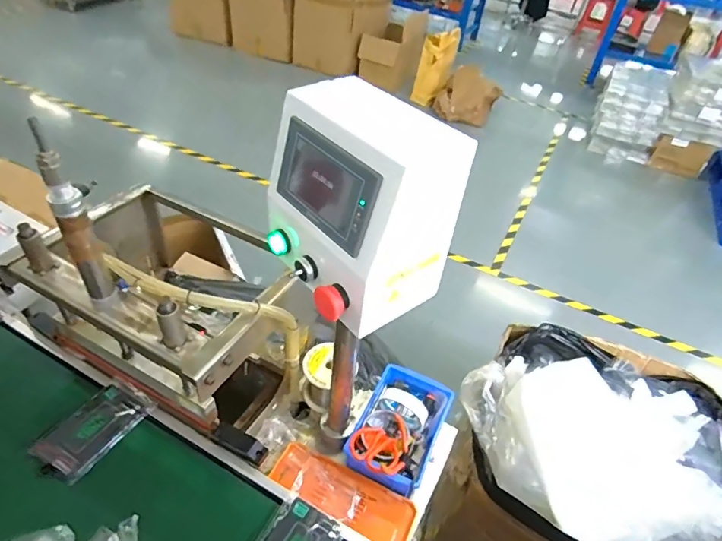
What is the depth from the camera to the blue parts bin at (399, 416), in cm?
81.9
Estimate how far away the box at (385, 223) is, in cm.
50.8
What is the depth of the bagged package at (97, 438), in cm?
72.6
